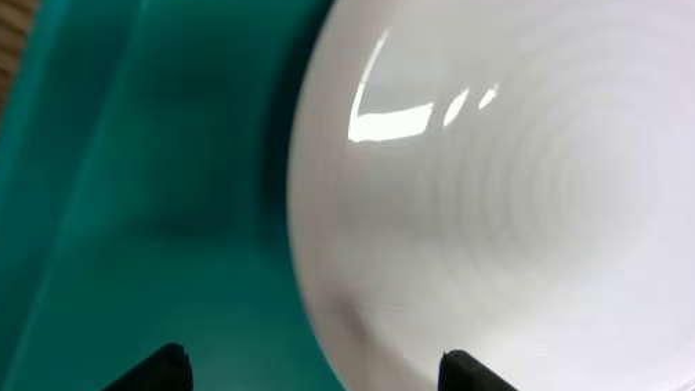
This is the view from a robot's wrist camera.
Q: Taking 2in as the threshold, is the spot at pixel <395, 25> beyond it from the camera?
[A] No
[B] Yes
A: B
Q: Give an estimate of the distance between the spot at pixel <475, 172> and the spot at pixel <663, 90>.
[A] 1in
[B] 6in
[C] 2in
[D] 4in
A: C
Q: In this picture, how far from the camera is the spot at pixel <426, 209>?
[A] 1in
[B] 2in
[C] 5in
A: C
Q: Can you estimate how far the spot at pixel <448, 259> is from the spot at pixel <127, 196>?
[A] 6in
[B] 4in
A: B
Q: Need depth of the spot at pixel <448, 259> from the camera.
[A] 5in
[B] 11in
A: A
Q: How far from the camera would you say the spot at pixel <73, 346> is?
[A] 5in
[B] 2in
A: A
